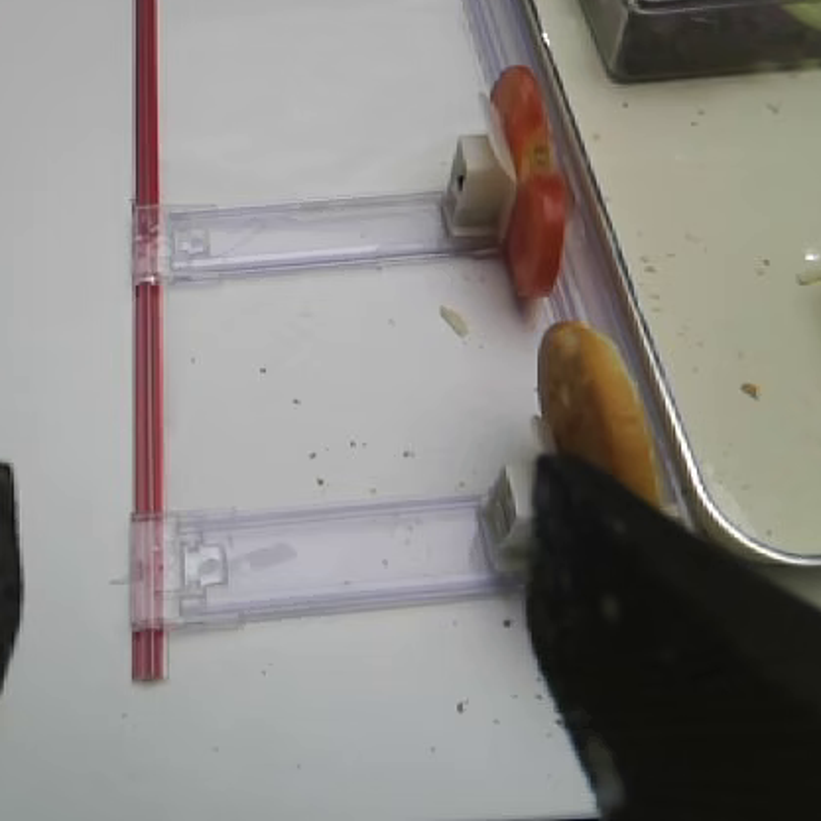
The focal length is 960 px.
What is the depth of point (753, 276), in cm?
38.7
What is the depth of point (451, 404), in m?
0.363
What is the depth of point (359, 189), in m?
0.421
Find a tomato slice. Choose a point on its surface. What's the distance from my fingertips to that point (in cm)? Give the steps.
Where the fingertips would meet: at (276, 525), depth: about 12.1 cm
Tomato slice: at (538, 211), depth: about 34.7 cm
Ahead = object depth - fingertip depth = 34.7 - 12.1 = 22.6 cm
Right of the fingertips: about 9.6 cm
Down from the fingertips: about -6.1 cm
Straight-line distance = sqrt(ahead^2 + right^2 + down^2) = sqrt(22.6^2 + 9.6^2 + (-6.1)^2) = 25.3 cm
